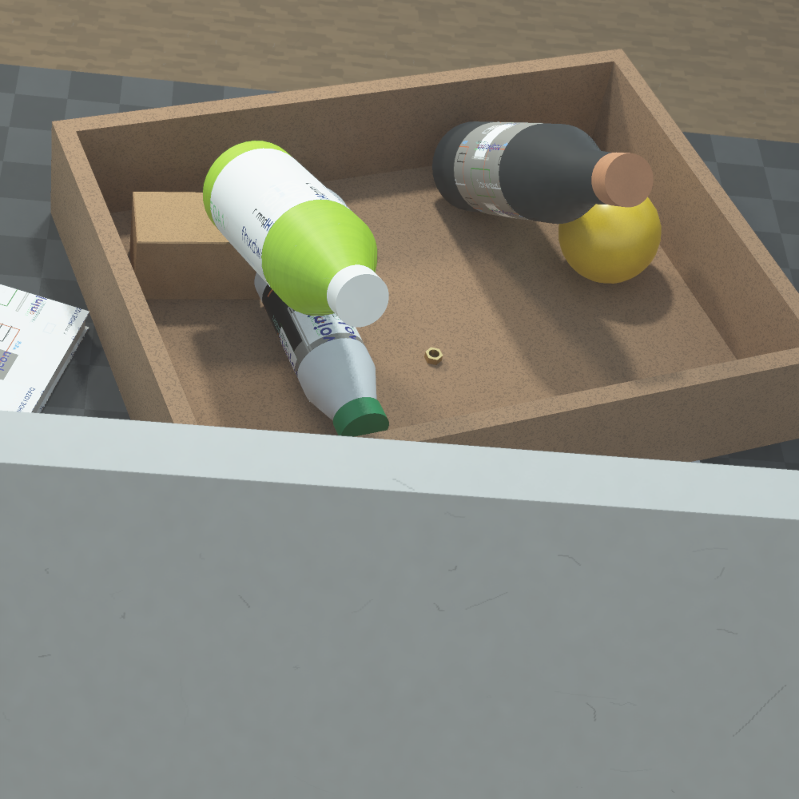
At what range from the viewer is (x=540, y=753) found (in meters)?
0.652

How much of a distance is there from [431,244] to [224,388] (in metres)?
0.195

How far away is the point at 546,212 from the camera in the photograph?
109.3 centimetres

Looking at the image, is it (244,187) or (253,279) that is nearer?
(244,187)

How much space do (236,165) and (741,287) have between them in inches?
13.04

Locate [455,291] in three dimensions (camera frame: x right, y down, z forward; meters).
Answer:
(0.036, -0.070, 1.182)

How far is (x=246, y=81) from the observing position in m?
2.297

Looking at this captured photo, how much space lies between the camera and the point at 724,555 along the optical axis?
57.0 cm

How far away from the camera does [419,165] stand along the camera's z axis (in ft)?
4.130

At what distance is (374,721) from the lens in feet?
2.078

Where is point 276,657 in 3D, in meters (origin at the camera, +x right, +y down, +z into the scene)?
(-0.040, 0.085, 0.603)

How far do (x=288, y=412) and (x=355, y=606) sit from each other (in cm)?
51.1

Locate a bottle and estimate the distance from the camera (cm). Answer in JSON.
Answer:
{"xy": [296, 233], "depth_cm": 98.1}

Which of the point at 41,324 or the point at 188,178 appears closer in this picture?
the point at 41,324

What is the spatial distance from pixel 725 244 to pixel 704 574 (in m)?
0.619

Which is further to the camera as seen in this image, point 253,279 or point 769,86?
point 769,86

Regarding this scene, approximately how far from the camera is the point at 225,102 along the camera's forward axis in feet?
3.814

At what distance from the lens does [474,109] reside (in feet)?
4.062
